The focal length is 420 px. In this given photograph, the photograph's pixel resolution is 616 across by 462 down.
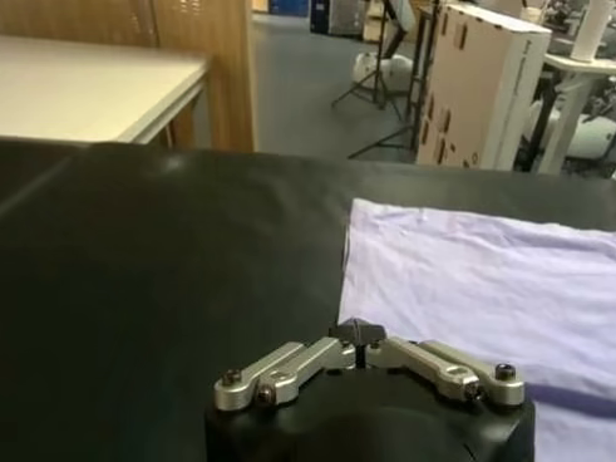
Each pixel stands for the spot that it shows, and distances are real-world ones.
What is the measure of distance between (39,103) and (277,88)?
3.13 meters

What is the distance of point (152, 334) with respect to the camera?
0.30m

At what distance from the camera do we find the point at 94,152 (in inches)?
21.19

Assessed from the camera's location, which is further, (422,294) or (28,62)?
(28,62)

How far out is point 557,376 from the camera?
262mm

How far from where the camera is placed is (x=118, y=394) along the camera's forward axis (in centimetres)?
25.7

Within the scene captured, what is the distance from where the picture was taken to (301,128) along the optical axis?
2.88 metres

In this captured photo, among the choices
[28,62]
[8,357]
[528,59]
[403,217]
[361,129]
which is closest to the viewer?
[8,357]

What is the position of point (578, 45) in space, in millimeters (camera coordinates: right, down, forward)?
(803, -548, 1166)

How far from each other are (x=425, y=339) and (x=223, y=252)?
0.626 feet

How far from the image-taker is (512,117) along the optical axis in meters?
1.16

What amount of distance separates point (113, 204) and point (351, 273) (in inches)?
10.24

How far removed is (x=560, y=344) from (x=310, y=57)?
4.78 m

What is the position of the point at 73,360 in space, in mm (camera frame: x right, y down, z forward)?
(-151, 84, 277)

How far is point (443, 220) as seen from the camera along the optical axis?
0.42m

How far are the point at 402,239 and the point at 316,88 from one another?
3521mm

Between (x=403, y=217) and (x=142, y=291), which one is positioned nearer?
(x=142, y=291)

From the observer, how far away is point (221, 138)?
108.8 cm

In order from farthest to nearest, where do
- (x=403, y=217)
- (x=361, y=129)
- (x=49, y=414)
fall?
(x=361, y=129)
(x=403, y=217)
(x=49, y=414)

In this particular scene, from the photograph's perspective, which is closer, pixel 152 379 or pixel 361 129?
pixel 152 379

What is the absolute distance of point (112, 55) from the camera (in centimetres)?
96.6

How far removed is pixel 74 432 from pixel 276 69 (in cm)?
427.1

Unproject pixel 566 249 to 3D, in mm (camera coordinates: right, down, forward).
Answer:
(255, 18, 388)
